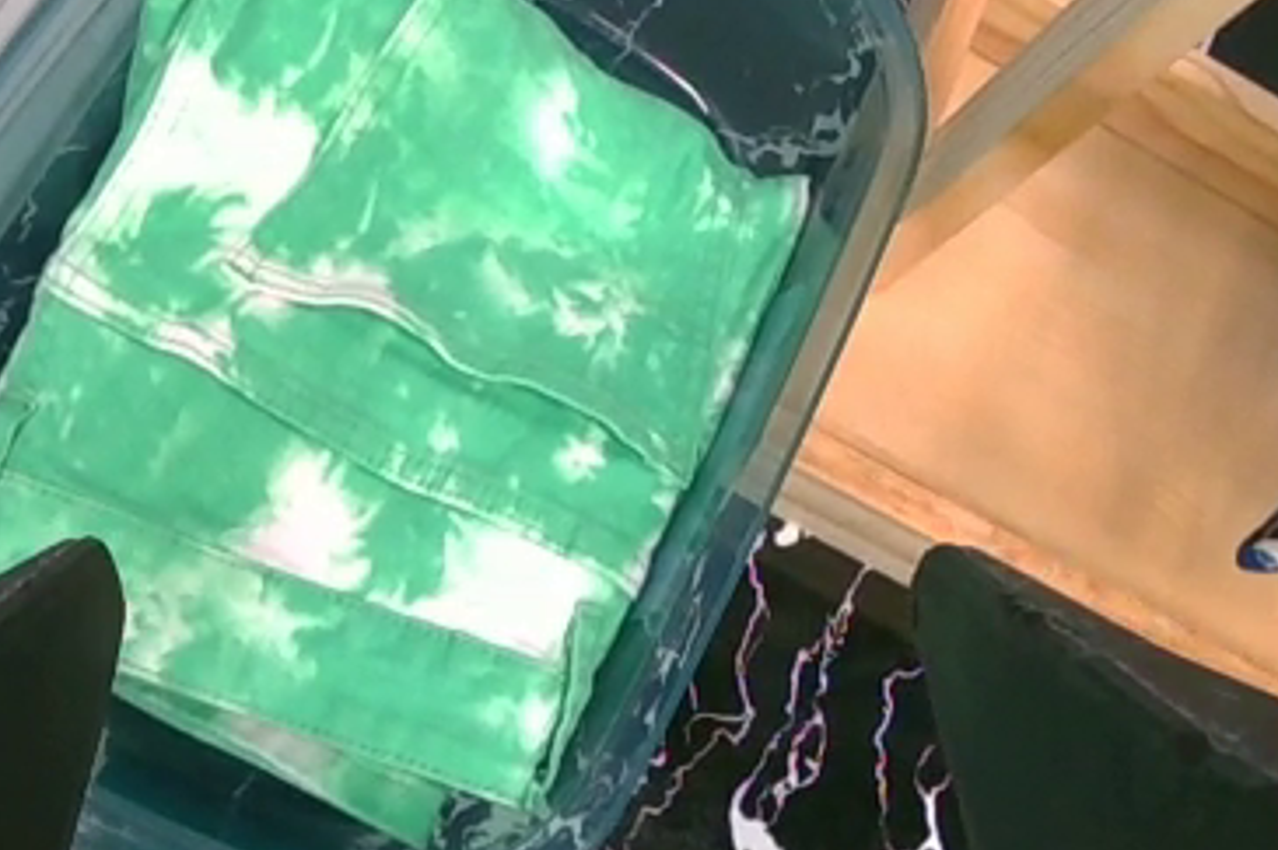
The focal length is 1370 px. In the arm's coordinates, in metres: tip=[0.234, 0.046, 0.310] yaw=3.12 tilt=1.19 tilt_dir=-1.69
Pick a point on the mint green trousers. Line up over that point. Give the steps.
Mint green trousers: pixel (369, 344)
Spot straight below the gripper: (324, 719)
Error right in the picture ≈ 0.008 m
Error up in the picture ≈ 0.111 m
Picture right, in the arm's axes = (cos(yaw), sin(yaw)) = (cos(3.12), sin(3.12)) = (-1.000, 0.022)
Picture up, in the arm's axes = (-sin(yaw), cos(yaw)) = (-0.022, -1.000)
Move = error right × picture right + error up × picture up = 0.008 × (-1.000, 0.022) + 0.111 × (-0.022, -1.000) = (-0.010, -0.111) m
New position = tip + move = (0.234, 0.046) + (-0.010, -0.111) = (0.224, -0.065) m
Distance to move = √((-0.010)² + (-0.111)²) = 0.111 m
Lined up before moving (within 0.02 m)? 0.111 ≥ 0.02, so no
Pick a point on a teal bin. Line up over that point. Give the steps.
Teal bin: pixel (891, 134)
Spot straight below the gripper: (324, 719)
Error right in the picture ≈ 0.171 m
Error up in the picture ≈ 0.190 m
Picture right, in the arm's axes = (cos(yaw), sin(yaw)) = (cos(3.12), sin(3.12)) = (-1.000, 0.022)
Picture up, in the arm's axes = (-sin(yaw), cos(yaw)) = (-0.022, -1.000)
Move = error right × picture right + error up × picture up = 0.171 × (-1.000, 0.022) + 0.190 × (-0.022, -1.000) = (-0.175, -0.186) m
New position = tip + move = (0.234, 0.046) + (-0.175, -0.186) = (0.059, -0.140) m
Distance to move = √((-0.175)² + (-0.186)²) = 0.255 m
Lined up before moving (within 0.02 m)? 0.255 ≥ 0.02, so no
